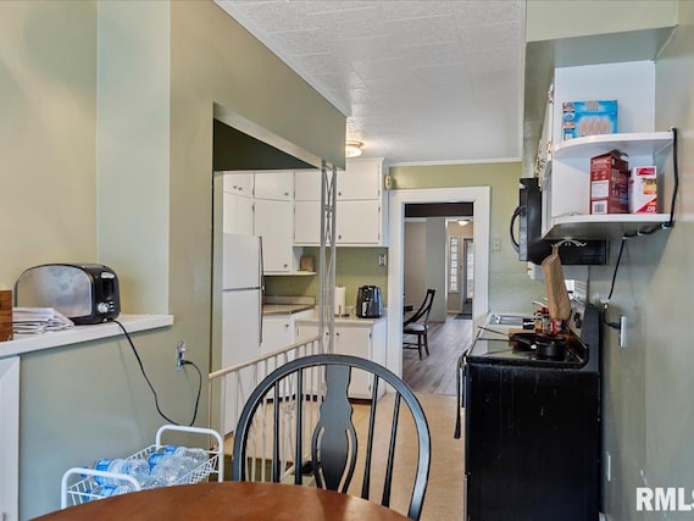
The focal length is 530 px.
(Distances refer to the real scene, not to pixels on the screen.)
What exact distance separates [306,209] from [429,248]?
730cm

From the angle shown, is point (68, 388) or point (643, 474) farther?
point (643, 474)

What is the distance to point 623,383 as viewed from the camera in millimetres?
2178

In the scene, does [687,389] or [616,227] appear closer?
[687,389]

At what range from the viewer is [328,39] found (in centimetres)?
247

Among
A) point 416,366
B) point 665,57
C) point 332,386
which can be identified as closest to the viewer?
point 332,386

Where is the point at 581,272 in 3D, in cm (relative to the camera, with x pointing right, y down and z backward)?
(151, 8, -343)

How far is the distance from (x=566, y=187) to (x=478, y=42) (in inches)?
37.4

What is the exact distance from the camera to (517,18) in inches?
87.8

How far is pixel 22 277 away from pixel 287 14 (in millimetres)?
1454

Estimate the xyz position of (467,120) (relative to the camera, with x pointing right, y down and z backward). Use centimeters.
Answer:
(87, -101, -381)

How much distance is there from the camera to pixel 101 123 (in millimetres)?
1888

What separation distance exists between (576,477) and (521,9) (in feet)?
6.66

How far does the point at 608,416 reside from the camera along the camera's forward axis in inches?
97.1

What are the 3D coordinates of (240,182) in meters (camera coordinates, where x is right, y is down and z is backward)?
(-0.97, -0.71, -4.84)

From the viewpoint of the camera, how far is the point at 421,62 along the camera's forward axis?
273 cm

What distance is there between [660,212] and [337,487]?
131 cm

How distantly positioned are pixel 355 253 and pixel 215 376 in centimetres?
355

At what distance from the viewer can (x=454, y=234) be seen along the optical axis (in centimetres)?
1381

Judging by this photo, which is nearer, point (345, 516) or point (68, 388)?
point (345, 516)

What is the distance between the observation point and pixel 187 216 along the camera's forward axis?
1.94 metres

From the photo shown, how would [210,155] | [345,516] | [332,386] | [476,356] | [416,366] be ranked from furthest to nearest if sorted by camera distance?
1. [416,366]
2. [476,356]
3. [210,155]
4. [332,386]
5. [345,516]

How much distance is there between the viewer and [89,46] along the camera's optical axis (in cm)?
185
